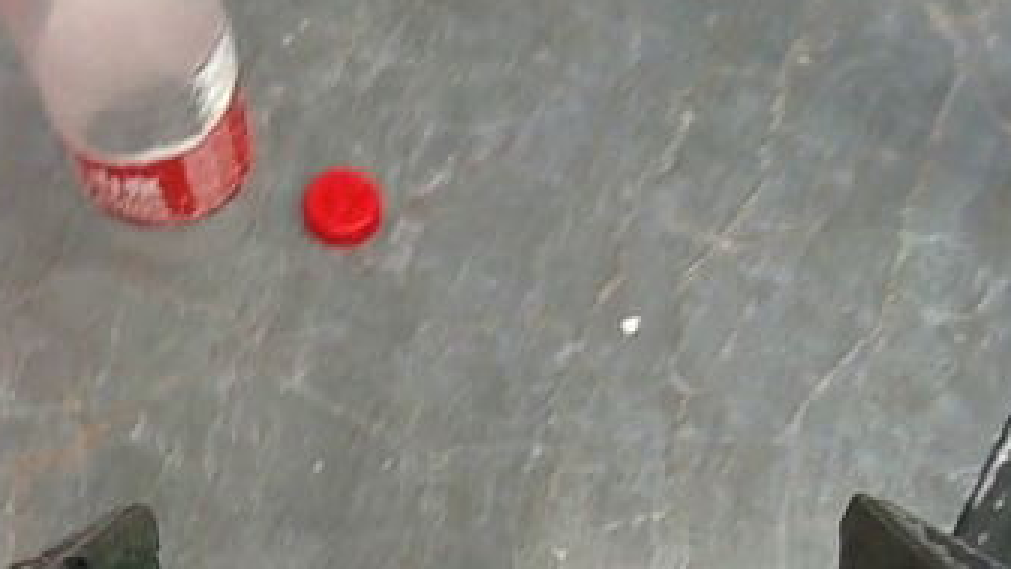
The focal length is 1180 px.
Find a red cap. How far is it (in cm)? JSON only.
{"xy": [338, 203], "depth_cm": 47.4}
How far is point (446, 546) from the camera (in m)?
0.440
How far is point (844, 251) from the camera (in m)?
0.499
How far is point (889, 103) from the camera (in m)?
0.528
